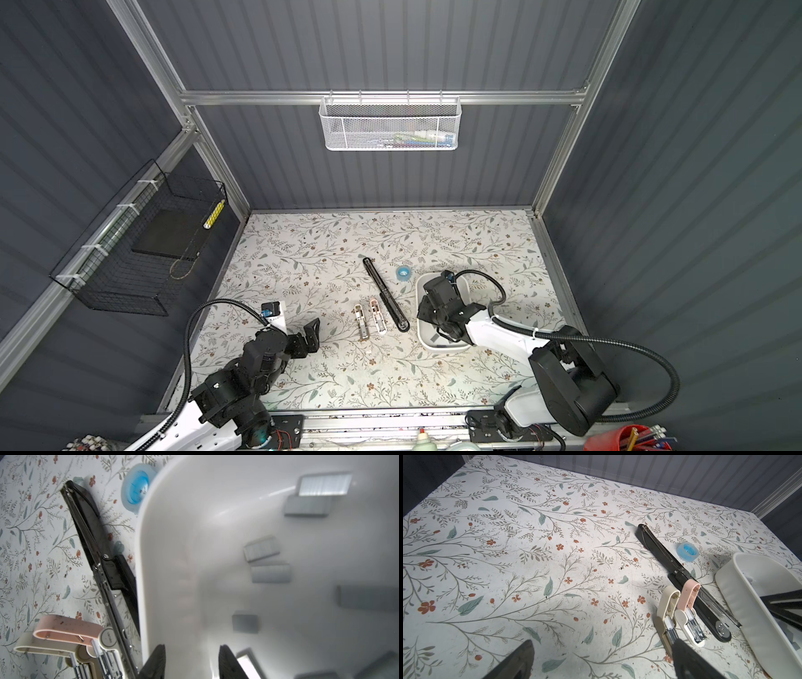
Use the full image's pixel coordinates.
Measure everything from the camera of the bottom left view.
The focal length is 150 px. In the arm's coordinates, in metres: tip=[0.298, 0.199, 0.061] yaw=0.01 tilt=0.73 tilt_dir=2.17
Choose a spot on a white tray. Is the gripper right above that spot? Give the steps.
White tray: pixel (141, 566)
Spot straight below the gripper: (214, 632)
Offset right in the image ~ -0.029 m
Offset up in the image ~ 0.051 m
Image right, in the arm's axes = (cos(yaw), sin(yaw)) = (cos(0.01), sin(0.01)) = (1.000, 0.010)
Image up, in the arm's axes = (-sin(yaw), cos(yaw)) = (-0.010, 1.000)
Move = offset right * image right + offset up * image up = -0.029 * (1.000, 0.010) + 0.051 * (-0.010, 1.000) = (-0.030, 0.051) m
New position = tip + move = (0.298, 0.199) + (-0.030, 0.051) = (0.268, 0.250) m
Length of the move = sqrt((-0.030)**2 + 0.051**2) = 0.059 m
Lined up (within 0.02 m)? 0.059 >= 0.02, so no
